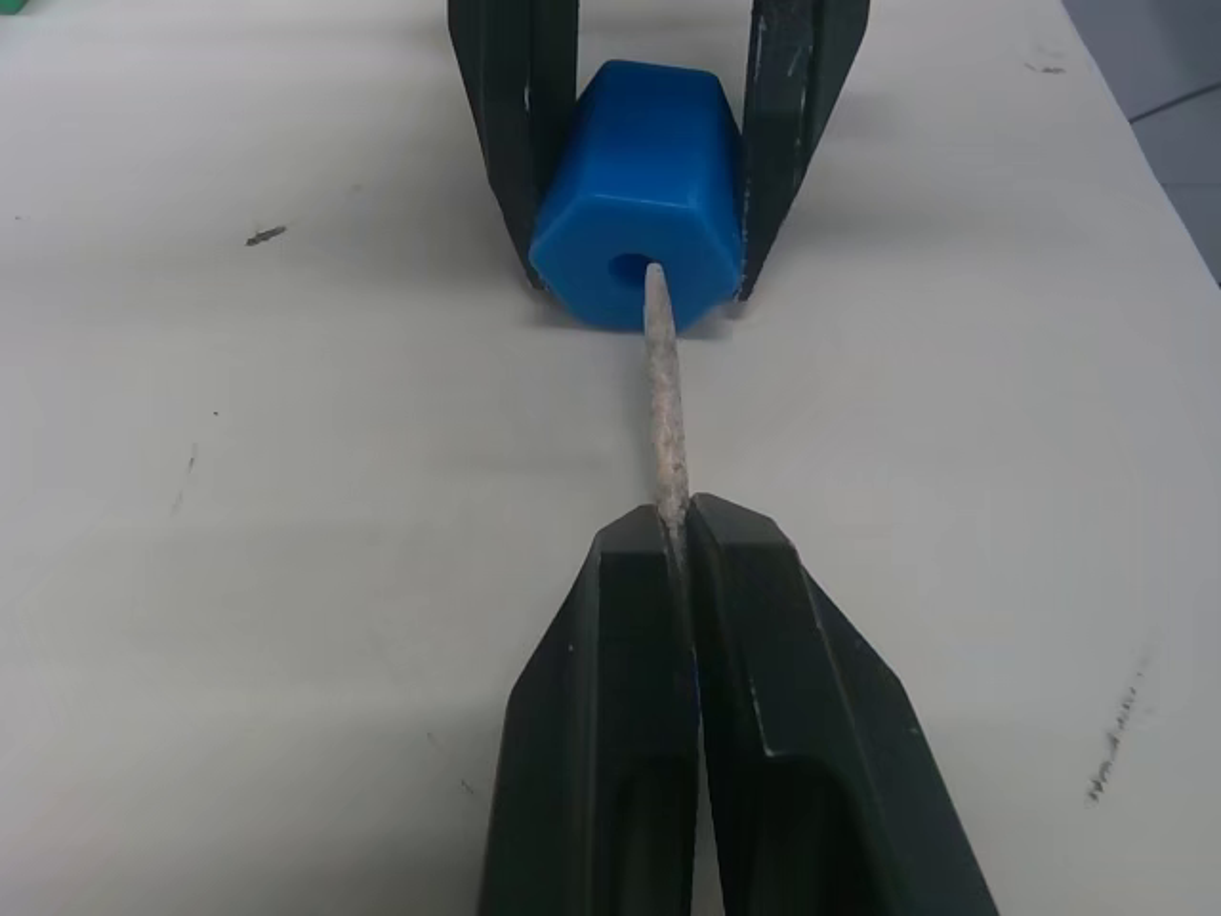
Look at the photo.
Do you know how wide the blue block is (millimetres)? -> 27mm
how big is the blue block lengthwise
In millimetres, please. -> 39mm
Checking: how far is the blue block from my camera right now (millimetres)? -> 100mm
